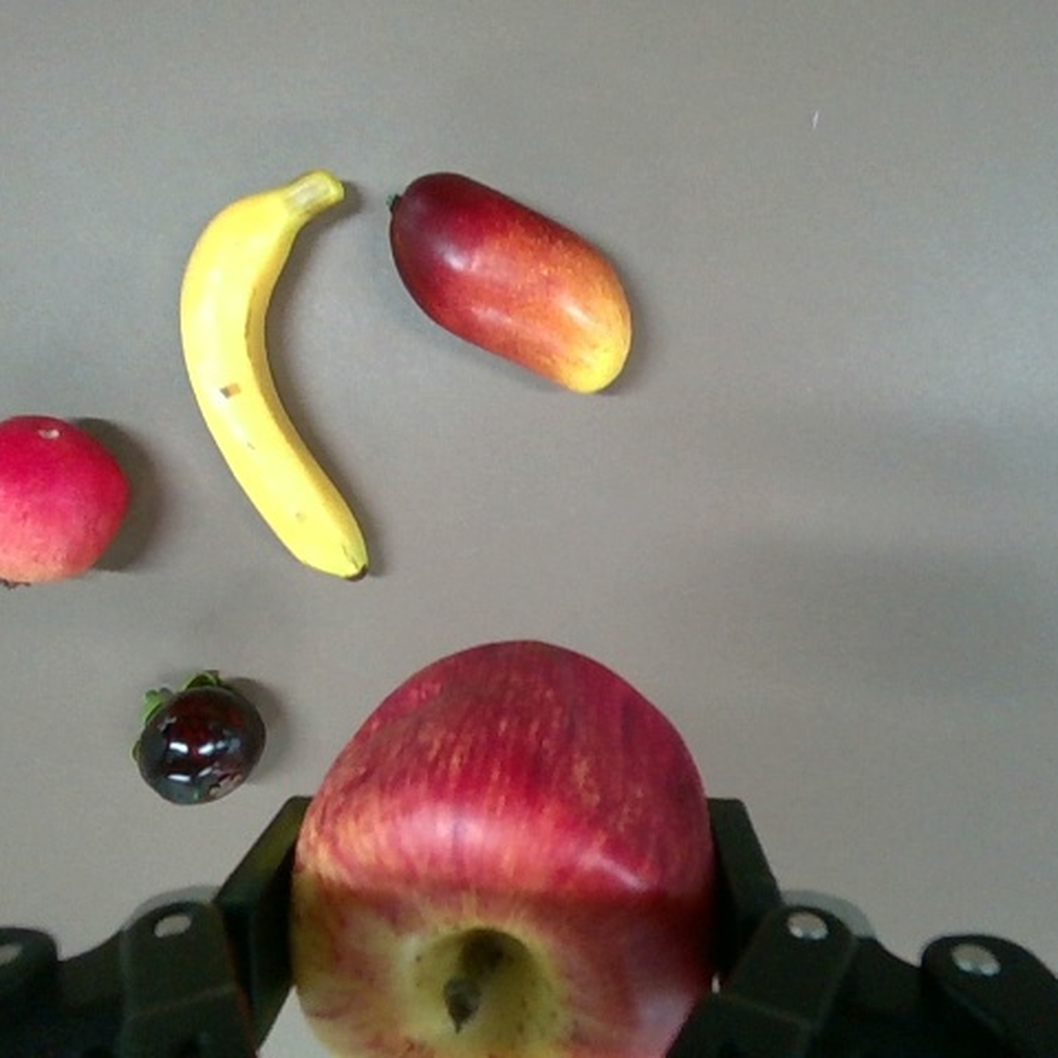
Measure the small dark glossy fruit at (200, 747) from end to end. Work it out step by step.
True size ≈ 5.7 cm
Endpoints: (180, 690), (218, 796)
Size in pixels = √((218 - 180)² + (796 - 690)²) = 113 px
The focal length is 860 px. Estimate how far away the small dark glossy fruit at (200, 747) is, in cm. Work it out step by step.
Depth = focal length × true size / size in pixels = 860 × 5.7 / 113 = 43.4 cm
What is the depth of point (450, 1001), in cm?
12.3
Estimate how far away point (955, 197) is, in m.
0.389
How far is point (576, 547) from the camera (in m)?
0.435
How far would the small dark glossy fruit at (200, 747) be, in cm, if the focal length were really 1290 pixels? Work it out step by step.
Depth = focal length × true size / size in pixels = 1290 × 5.7 / 113 = 65.1 cm
